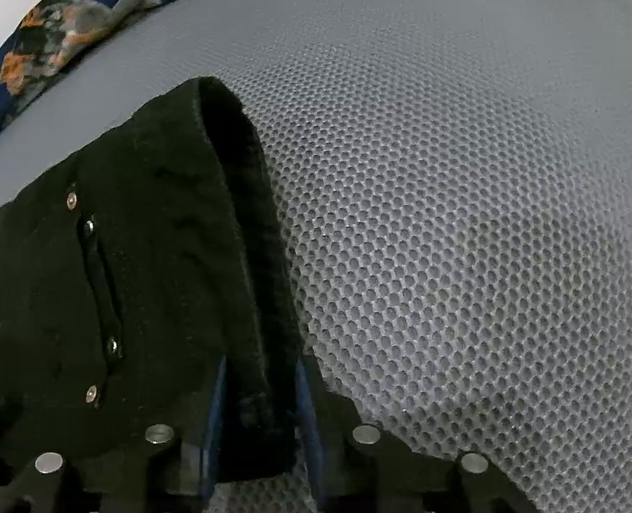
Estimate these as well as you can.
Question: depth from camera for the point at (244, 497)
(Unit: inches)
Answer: Approx. 5.2 inches

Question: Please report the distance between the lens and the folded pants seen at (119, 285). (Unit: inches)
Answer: Approx. 5.9 inches

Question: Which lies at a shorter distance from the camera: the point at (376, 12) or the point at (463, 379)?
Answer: The point at (463, 379)

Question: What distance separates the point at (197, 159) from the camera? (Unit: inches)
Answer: Approx. 5.6 inches

